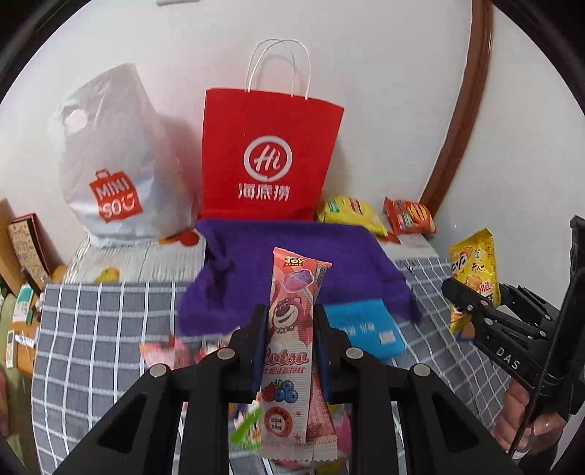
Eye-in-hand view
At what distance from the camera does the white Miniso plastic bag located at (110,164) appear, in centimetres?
Its depth is about 23.9 cm.

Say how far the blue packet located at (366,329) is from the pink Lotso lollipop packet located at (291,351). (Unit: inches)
Around 7.6 in.

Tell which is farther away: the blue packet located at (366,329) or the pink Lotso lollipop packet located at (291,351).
The blue packet is further.

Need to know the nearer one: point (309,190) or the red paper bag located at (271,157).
The red paper bag located at (271,157), it seems.

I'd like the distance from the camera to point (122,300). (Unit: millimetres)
Close to 263 mm.

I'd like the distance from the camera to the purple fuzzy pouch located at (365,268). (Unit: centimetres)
Estimated at 42.3 cm.

